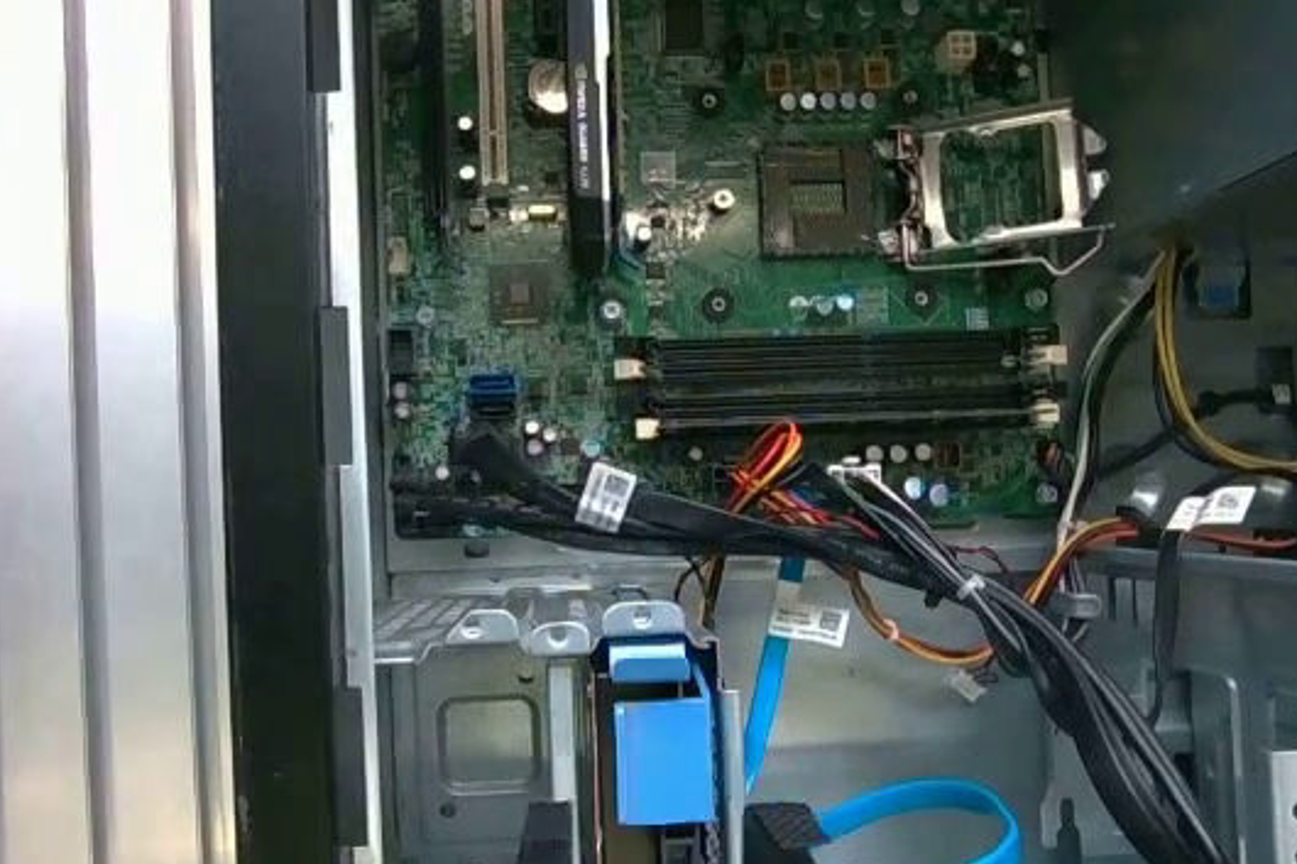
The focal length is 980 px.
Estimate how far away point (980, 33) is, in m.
0.358
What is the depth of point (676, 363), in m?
0.342
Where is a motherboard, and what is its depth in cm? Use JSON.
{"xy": [659, 89], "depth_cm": 35.5}
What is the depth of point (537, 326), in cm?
34.9
